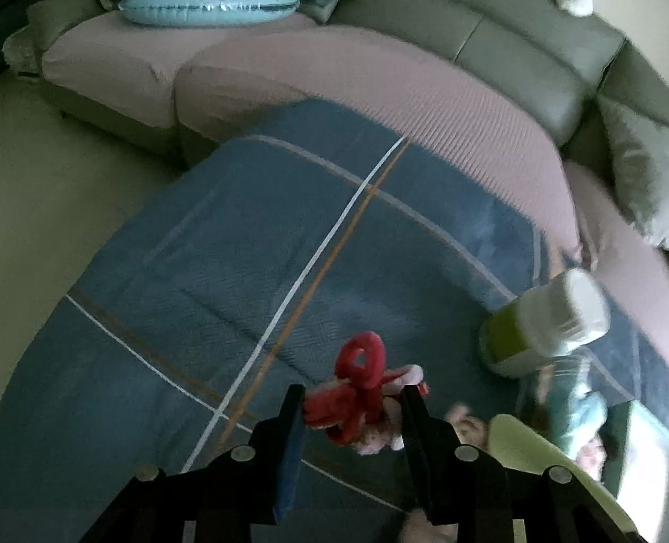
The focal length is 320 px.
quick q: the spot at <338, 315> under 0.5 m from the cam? Yes.
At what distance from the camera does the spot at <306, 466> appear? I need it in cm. Roughly 14.9 cm.
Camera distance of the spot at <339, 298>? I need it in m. Roughly 0.203 m.
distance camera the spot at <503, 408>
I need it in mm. Roughly 198 mm.
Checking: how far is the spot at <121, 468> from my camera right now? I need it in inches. Roughly 4.5 in.
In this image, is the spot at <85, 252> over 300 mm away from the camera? Yes.
